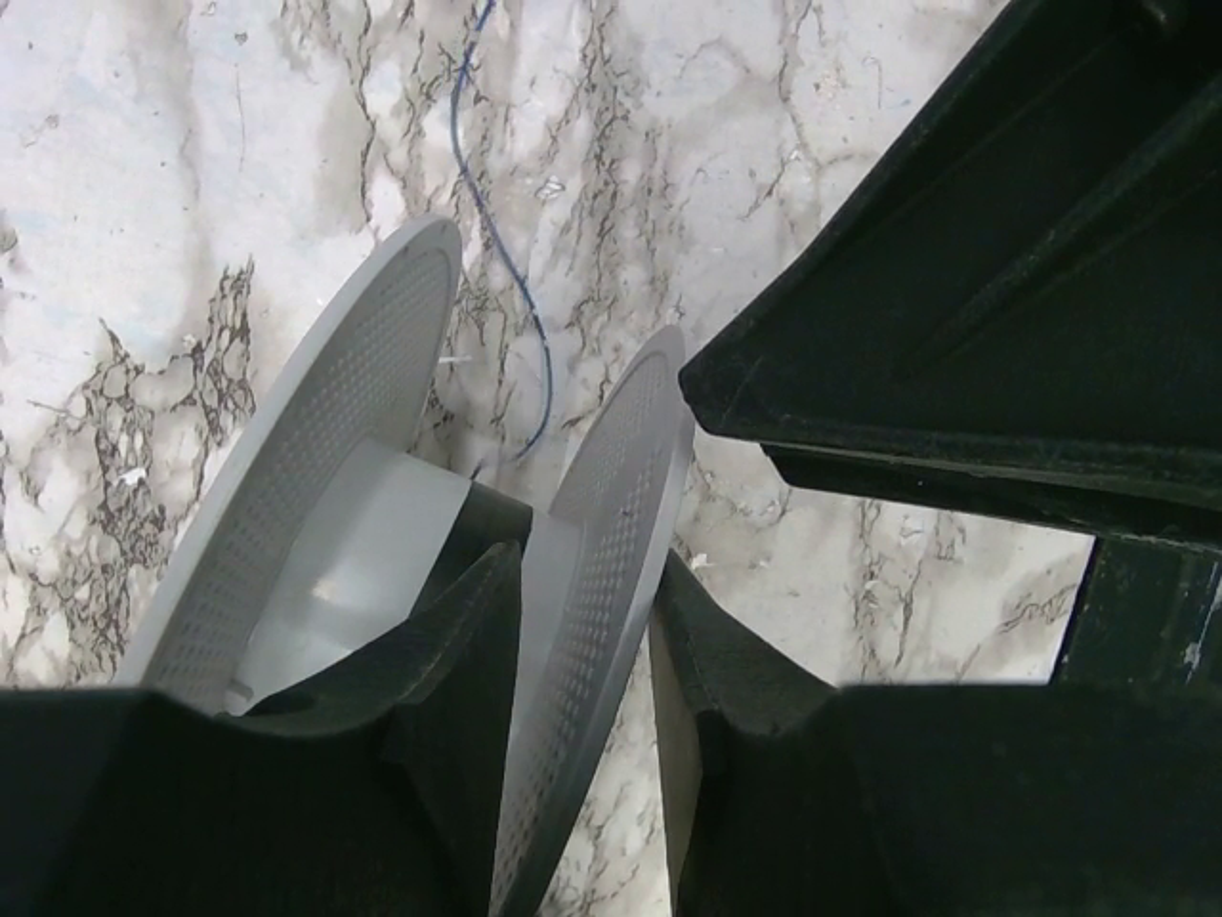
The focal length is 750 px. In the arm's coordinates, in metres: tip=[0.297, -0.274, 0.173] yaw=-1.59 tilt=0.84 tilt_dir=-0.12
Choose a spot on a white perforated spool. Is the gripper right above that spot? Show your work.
White perforated spool: pixel (354, 383)
Where the gripper would land: (575, 541)
Offset right in the picture ≈ -0.048 m
Offset up in the picture ≈ 0.037 m
Picture right, in the arm's axes = (cos(yaw), sin(yaw)) = (cos(-1.59), sin(-1.59)) = (-0.019, -1.000)
Picture up, in the arm's axes = (-sin(yaw), cos(yaw)) = (1.000, -0.019)
Move = offset right × picture right + offset up × picture up = -0.048 × (-0.019, -1.000) + 0.037 × (1.000, -0.019) = (0.038, 0.047) m
Target = tip + move = (0.297, -0.274) + (0.038, 0.047) = (0.335, -0.227) m
Distance to move = √(0.038² + 0.047²) = 0.060 m
Lined up (within 0.02 m)? 0.060 ≥ 0.02, so no
